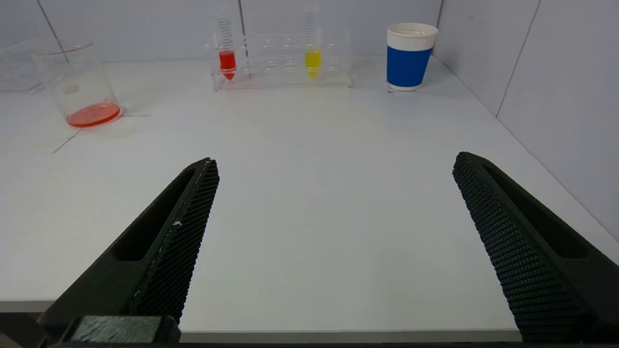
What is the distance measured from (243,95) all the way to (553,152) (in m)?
0.437

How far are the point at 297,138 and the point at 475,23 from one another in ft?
1.148

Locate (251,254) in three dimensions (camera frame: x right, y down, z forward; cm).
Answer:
(-5.2, 6.5, 27.0)

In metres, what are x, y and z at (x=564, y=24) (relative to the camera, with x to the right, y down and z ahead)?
(0.259, -0.158, 0.321)

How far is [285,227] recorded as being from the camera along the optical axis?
29.3 cm

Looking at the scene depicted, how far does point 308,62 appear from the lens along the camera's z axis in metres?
0.521

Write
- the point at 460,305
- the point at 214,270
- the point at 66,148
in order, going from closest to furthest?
the point at 460,305 → the point at 214,270 → the point at 66,148

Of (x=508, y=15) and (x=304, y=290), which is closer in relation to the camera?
(x=304, y=290)

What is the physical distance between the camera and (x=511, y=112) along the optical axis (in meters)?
0.415

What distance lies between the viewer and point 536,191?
326 millimetres

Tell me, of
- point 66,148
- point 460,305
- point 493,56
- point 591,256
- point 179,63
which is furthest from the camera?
point 179,63

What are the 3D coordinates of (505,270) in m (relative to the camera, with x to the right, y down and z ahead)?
(0.057, 0.027, 0.092)

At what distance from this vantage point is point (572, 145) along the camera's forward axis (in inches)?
12.50

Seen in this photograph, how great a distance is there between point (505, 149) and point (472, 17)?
0.256m

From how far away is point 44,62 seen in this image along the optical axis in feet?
1.289

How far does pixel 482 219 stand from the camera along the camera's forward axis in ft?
0.342

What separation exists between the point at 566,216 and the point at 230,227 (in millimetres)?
318

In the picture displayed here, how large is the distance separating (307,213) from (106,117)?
1.179 ft

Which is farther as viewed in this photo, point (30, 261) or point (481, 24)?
point (481, 24)

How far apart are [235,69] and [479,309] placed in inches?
19.35

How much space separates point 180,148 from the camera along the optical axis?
0.405 meters

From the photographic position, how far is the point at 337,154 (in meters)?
0.386

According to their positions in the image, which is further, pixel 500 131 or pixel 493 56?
pixel 493 56
